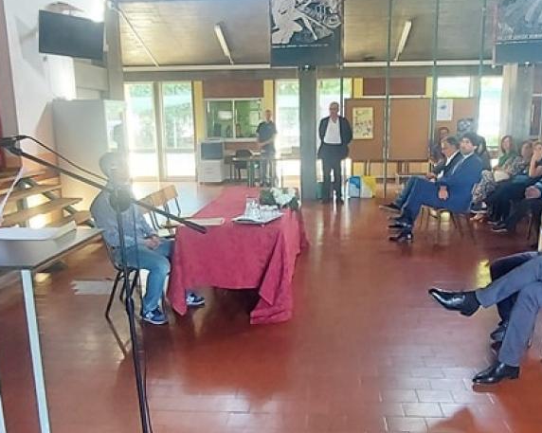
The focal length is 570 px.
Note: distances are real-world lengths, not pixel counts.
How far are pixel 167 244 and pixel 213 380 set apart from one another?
4.19 ft

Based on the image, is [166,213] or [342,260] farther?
[342,260]

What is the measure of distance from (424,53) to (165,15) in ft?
16.5

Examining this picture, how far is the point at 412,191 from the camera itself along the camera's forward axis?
21.2ft

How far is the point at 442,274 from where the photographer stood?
4.95m

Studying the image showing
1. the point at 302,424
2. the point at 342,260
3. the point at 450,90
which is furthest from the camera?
the point at 450,90

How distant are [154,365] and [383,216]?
4980 millimetres

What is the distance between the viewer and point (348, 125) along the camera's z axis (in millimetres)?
8703

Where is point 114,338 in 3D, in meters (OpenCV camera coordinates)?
(-1.01, 0.79, 3.70)

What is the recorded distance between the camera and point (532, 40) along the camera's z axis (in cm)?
739

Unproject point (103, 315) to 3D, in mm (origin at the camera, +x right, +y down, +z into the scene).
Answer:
(-1198, 712, 4134)

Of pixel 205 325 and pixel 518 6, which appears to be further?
pixel 518 6

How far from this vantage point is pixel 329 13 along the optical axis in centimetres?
768

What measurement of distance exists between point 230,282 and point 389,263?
2009 millimetres

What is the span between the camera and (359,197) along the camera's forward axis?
9.22 meters

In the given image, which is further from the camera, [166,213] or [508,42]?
[508,42]

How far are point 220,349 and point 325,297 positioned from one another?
1173mm

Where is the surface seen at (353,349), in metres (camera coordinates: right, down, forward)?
(0.50, 0.80, 3.39)

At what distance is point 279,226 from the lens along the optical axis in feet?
12.6

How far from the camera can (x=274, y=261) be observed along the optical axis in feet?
12.4

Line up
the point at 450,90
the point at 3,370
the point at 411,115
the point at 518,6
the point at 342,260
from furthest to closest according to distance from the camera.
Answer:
the point at 450,90 > the point at 411,115 > the point at 518,6 > the point at 342,260 > the point at 3,370

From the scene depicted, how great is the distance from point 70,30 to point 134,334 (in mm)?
6028

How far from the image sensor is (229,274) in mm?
3840
